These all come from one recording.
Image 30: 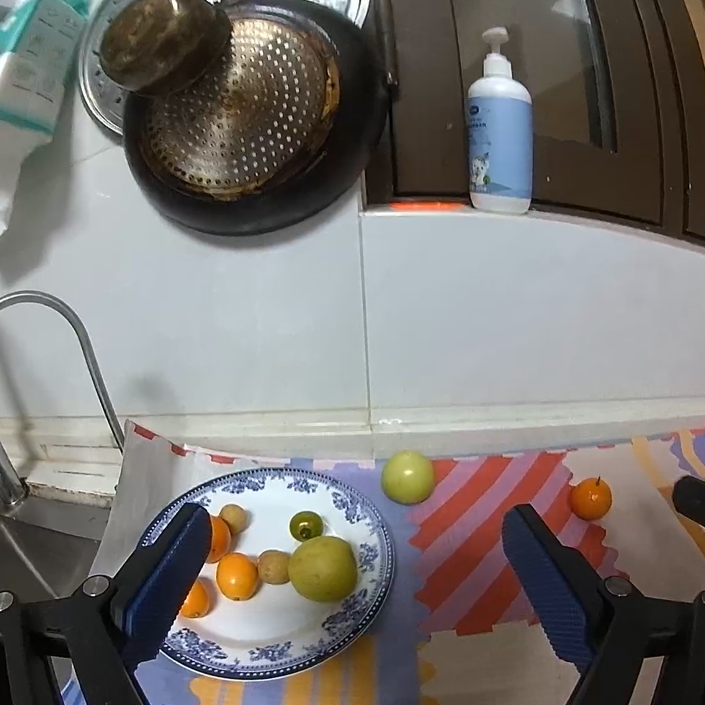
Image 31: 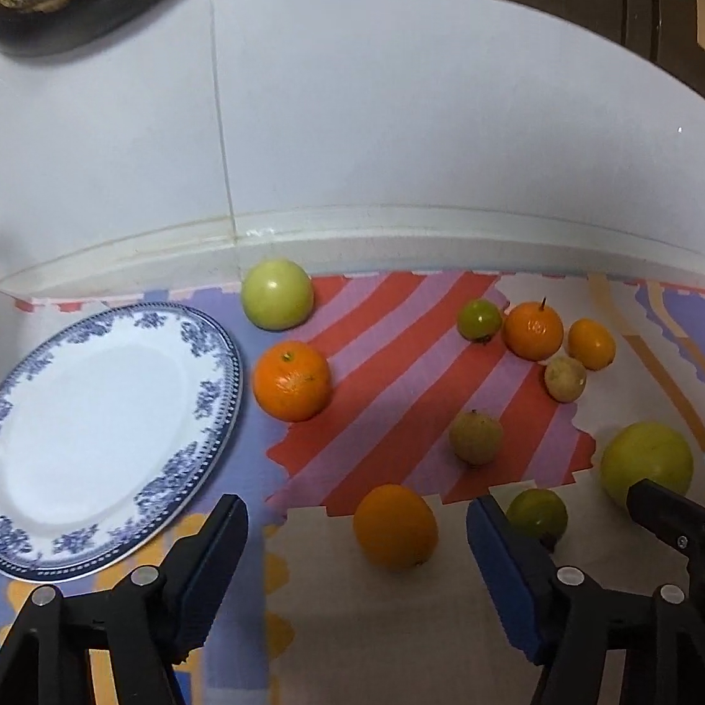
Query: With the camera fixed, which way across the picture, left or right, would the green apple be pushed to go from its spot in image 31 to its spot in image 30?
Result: right
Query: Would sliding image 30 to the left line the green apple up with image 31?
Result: yes
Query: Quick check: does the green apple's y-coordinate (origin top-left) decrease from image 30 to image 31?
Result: yes
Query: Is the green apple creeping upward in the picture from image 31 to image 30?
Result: no
